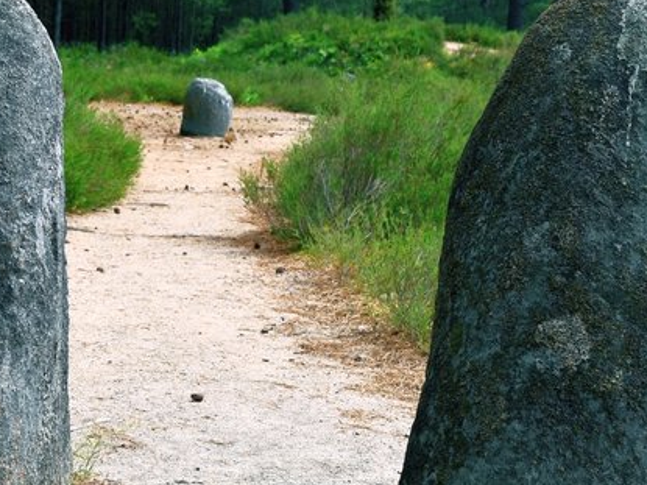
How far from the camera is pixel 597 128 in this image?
9.01ft

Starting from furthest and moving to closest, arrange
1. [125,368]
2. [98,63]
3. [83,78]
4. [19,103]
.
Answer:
[98,63], [83,78], [125,368], [19,103]

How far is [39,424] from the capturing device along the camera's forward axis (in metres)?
3.52

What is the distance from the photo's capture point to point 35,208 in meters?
3.38

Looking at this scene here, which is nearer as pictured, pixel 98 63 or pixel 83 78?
pixel 83 78

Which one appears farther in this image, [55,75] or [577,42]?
[55,75]

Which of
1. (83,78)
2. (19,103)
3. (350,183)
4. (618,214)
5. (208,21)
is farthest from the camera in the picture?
(208,21)

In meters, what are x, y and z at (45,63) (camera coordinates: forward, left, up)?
(3.53, 0.78, 0.50)

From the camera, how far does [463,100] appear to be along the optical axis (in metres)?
11.4

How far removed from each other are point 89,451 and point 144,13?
35684 millimetres

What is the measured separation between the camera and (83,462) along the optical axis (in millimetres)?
4302

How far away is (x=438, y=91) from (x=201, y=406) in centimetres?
908

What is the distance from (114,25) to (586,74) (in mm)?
40855

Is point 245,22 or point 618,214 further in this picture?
point 245,22

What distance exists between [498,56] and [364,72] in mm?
3561

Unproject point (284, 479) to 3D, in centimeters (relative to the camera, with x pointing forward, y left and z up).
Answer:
(430, 13, -79)

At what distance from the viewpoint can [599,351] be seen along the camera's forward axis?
2676 millimetres

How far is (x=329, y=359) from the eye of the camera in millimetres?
6125

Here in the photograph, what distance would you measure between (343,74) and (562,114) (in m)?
17.8

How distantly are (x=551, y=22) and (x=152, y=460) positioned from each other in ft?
7.45

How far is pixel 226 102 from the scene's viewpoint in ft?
51.6

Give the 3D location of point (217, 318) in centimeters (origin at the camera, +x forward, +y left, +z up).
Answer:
(683, 57, -41)

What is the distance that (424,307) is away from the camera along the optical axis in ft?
20.7
